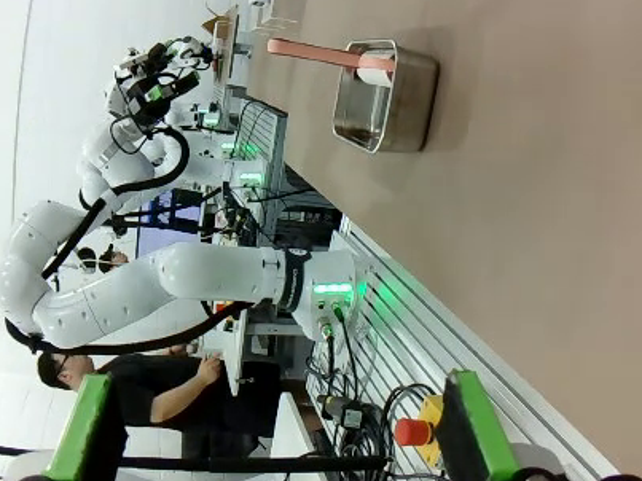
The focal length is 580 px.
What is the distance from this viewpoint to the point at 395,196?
0.695 m

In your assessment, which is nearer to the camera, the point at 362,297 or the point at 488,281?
the point at 488,281

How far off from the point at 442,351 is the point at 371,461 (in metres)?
0.211

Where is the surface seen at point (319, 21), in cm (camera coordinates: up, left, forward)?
(43.0, 0.0, 108.0)

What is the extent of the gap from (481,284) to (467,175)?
0.107 metres

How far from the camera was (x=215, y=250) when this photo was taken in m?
1.064

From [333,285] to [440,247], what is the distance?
562 millimetres

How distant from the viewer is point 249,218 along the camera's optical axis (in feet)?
7.572

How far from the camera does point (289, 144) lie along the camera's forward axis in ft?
4.009

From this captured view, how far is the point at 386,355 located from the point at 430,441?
0.295 metres

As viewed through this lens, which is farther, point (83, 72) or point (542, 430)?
point (83, 72)

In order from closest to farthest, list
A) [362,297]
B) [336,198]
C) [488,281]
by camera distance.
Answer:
[488,281] → [336,198] → [362,297]

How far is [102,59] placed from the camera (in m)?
3.946

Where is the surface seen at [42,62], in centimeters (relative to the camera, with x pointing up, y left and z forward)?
(132.6, 206.4, 380.7)

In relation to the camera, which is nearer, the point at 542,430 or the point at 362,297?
the point at 542,430

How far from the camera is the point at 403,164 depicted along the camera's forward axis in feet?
2.225

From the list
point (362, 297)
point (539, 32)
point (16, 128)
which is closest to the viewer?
point (539, 32)

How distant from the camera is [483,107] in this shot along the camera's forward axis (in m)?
0.521

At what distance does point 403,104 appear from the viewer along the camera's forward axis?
602mm

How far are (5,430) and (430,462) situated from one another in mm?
3453

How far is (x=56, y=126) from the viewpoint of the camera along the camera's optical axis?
3.995 m

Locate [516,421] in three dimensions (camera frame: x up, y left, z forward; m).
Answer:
(-0.218, -0.238, 0.648)

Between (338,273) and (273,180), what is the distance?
3.414 feet
